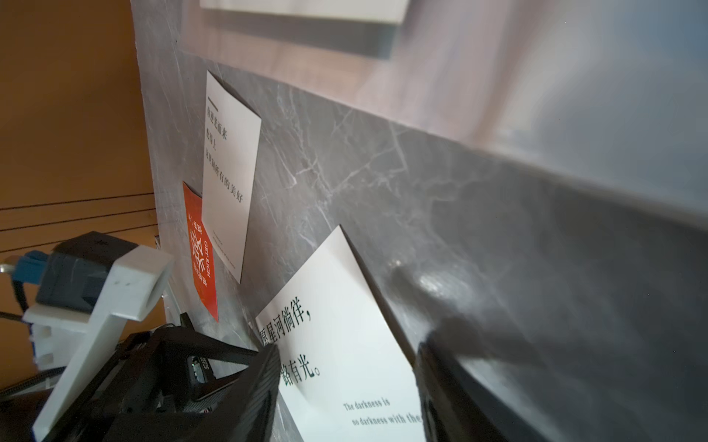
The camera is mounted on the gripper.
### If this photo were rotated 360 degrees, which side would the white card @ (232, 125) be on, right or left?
left

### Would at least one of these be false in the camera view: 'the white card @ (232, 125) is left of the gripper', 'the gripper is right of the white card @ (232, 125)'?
no

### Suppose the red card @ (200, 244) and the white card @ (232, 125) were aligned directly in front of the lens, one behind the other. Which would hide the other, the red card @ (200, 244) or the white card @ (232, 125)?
the white card

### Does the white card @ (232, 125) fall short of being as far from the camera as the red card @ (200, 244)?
yes

